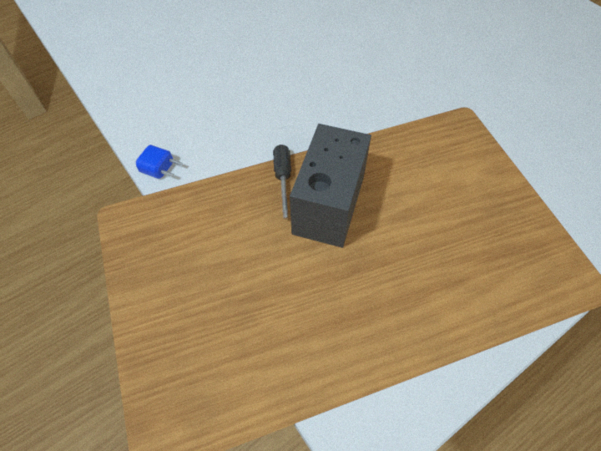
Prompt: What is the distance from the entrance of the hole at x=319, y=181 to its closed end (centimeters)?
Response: 1.5 centimeters

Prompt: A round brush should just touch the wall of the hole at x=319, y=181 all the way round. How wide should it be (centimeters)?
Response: 2.3 centimeters

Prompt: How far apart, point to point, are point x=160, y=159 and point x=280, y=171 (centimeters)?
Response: 14.4 centimeters

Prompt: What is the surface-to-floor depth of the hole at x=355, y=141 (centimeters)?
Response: 0.4 centimeters

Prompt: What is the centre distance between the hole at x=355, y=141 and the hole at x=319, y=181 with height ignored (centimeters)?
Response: 6.6 centimeters

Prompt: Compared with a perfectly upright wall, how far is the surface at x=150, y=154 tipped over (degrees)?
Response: 90°

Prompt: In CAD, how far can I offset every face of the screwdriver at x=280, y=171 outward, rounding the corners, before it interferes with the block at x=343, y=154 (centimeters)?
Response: 0.8 centimeters

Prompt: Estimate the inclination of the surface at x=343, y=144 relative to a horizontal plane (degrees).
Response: 1°

